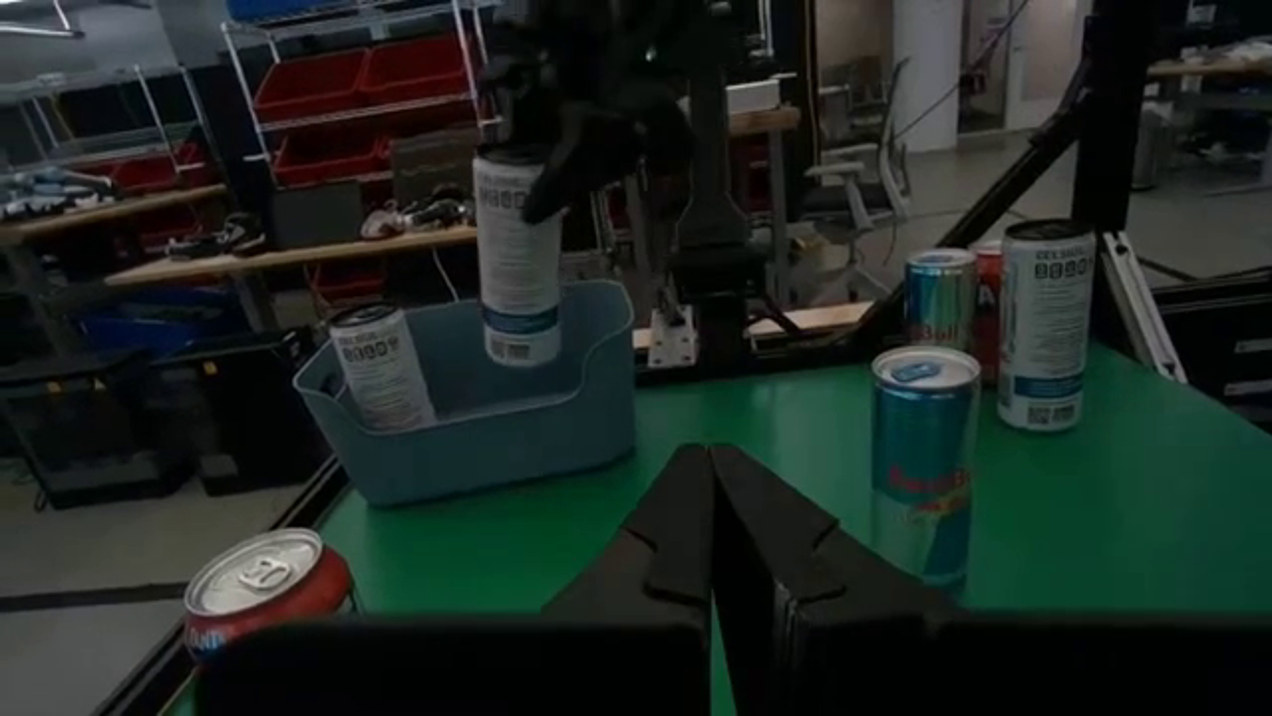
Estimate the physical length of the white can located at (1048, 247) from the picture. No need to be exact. A ruler laid along the white can located at (1048, 247) would read about 0.16 m.
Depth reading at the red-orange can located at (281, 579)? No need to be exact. The depth of the red-orange can located at (281, 579) is 0.27 m.
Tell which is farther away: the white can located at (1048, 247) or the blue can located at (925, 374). Checking the white can located at (1048, 247) against the blue can located at (925, 374), the farther from the camera turns out to be the white can.
